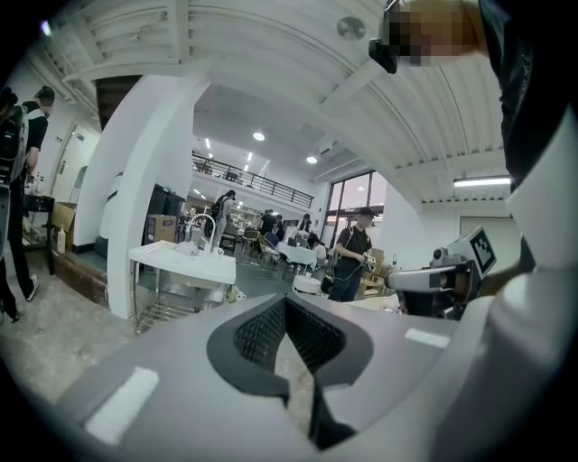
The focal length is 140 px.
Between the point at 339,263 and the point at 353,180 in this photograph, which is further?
the point at 353,180

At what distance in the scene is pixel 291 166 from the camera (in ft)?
24.518

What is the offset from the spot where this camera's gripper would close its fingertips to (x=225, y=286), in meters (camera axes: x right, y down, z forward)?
(-0.400, 0.319, 0.679)

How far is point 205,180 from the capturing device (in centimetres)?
604.9

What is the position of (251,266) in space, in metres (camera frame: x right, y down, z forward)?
(-0.781, 0.851, 2.910)

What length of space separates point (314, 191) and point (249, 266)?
6743mm

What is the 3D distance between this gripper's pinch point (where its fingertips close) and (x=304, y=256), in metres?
2.534

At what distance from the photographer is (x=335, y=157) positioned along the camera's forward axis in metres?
6.357

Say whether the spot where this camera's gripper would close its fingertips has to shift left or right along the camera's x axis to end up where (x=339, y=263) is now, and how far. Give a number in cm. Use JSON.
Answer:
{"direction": "right", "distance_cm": 63.2}

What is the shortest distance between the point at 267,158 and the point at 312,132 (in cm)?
270.3

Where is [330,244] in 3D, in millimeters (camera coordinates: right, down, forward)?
(2201, 825, 6553)

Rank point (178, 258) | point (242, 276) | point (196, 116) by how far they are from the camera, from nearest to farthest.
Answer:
1. point (178, 258)
2. point (242, 276)
3. point (196, 116)

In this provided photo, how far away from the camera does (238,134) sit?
602.2cm

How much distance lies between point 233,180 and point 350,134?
6.548 meters

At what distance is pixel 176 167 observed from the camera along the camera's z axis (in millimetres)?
2322

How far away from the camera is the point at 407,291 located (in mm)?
137

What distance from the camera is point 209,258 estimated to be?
1019 millimetres

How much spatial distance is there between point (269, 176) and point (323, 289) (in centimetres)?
699.4

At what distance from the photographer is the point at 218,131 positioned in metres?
5.746

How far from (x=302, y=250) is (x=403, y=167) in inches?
101.67

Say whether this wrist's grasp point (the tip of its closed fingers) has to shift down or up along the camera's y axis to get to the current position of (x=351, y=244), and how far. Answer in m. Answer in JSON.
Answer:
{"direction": "down", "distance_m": 0.140}

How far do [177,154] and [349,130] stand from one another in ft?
10.399

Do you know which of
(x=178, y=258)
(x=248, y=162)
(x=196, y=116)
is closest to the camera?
(x=178, y=258)

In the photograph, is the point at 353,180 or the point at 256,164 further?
the point at 256,164

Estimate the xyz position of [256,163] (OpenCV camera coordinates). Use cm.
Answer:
(-178.0, -388.6, 761.4)

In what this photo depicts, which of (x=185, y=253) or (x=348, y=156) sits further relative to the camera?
(x=348, y=156)

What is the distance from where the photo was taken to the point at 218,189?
6335 millimetres
